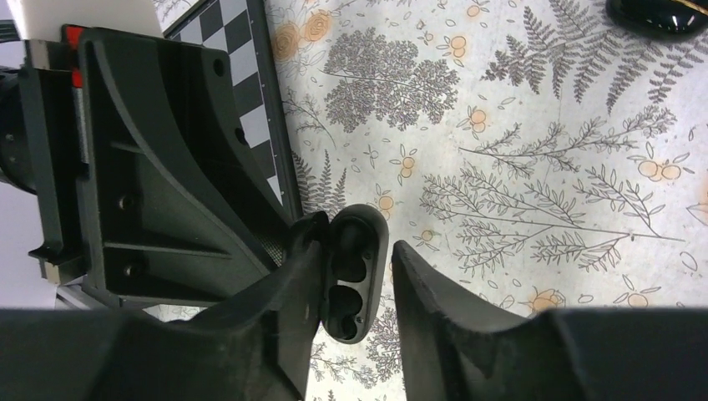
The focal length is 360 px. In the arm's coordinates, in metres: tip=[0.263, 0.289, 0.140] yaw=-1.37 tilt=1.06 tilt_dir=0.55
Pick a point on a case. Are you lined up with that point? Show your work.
Case: pixel (354, 276)
Spot straight below the gripper: (356, 248)
Error right in the picture ≈ -0.004 m
Error up in the picture ≈ -0.013 m
Picture right, in the arm's axes = (cos(yaw), sin(yaw)) = (cos(-1.37), sin(-1.37)) = (0.199, -0.980)
Picture up, in the arm's axes = (-sin(yaw), cos(yaw)) = (0.980, 0.199)
Move = error right * picture right + error up * picture up = -0.004 * (0.199, -0.980) + (-0.013) * (0.980, 0.199) = (-0.014, 0.001) m
New position = tip + move = (0.263, 0.289) + (-0.014, 0.001) = (0.249, 0.290) m
Distance to move = sqrt((-0.014)^2 + 0.001^2) = 0.014 m
Lined up (within 0.02 m)? 0.014 < 0.02, so yes
